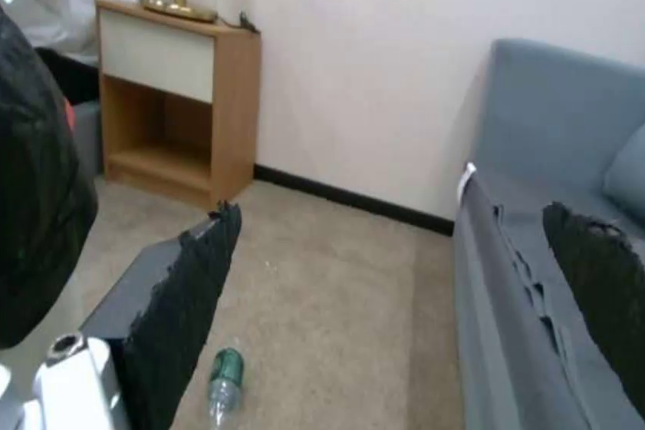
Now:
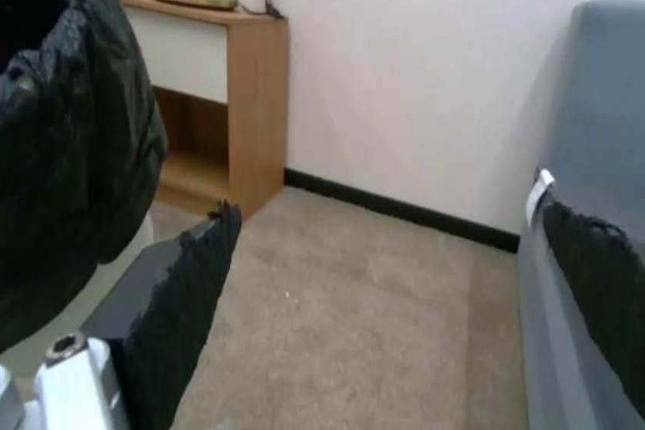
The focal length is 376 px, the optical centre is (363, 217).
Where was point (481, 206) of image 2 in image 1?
[424, 197]
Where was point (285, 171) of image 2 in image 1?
[255, 167]
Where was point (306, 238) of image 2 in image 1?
[278, 222]
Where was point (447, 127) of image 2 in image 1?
[396, 132]
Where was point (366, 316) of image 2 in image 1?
[333, 280]
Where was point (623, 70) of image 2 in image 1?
[526, 91]
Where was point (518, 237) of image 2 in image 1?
[452, 223]
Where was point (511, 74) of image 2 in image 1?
[446, 90]
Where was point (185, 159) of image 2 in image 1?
[163, 153]
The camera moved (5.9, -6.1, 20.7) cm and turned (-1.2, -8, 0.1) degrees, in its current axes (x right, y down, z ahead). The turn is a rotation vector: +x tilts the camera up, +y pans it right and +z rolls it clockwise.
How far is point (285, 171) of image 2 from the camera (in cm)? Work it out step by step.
Same point in image 1: (255, 167)
Lens distortion: small, but non-square pixels can throw off triangulation
Estimated depth ≈ 136.2 cm
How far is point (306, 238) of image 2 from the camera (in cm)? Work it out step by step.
Same point in image 1: (278, 222)
Lens distortion: small
Corrected for the turn = (278, 222) rotated by (1.2, 8, -0.1) degrees = (332, 214)
Shift in x = 332 − 306 = 26 px
Pixels from centre = 332 − 363 = -31 px
Depth = (focal length × move right − pixels from centre × move ahead) / shift = (376 × 5.9 − (-31) × 20.7) / 26 = (2218.4 − (-641.7)) / 26 = 2860.1 / 26 = 110.0 cm
